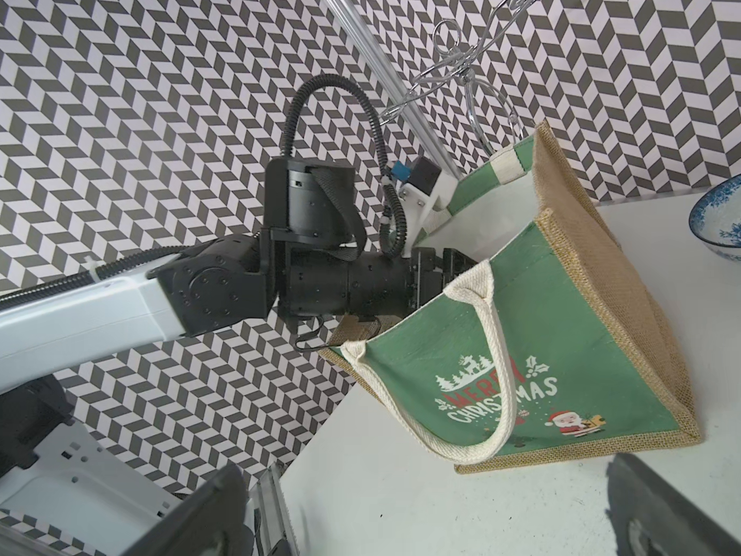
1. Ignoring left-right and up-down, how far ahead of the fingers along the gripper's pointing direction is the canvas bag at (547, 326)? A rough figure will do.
Depth-wise, along the approach, the canvas bag at (547, 326) lies in front of the fingers by 16 centimeters.
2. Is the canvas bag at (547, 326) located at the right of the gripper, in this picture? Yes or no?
Yes
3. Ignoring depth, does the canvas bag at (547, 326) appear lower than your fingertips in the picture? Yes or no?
No.
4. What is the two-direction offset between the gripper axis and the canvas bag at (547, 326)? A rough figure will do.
The alignment correction needed for the canvas bag at (547, 326) in the gripper's own frame is 10 centimeters right and 6 centimeters down.
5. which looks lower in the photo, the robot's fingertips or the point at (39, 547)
The point at (39, 547) is lower in the photo.
